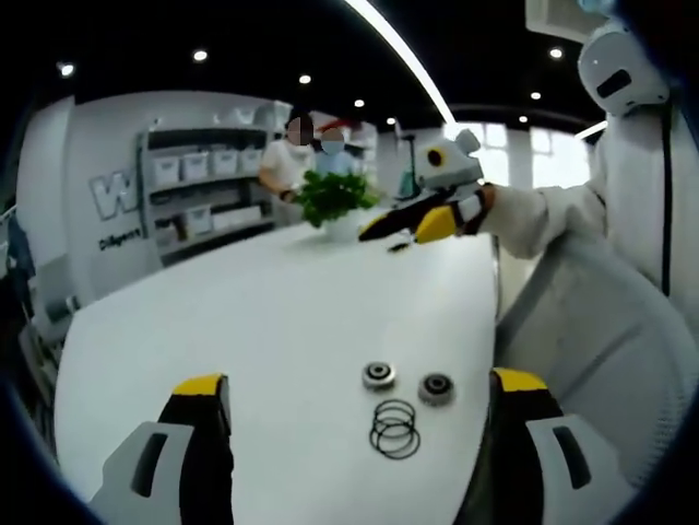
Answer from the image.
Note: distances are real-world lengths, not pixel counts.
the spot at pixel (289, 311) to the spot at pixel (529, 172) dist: 18 ft
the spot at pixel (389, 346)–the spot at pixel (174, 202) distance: 9 ft
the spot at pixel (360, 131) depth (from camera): 13 ft
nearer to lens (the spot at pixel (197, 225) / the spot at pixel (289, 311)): the spot at pixel (289, 311)
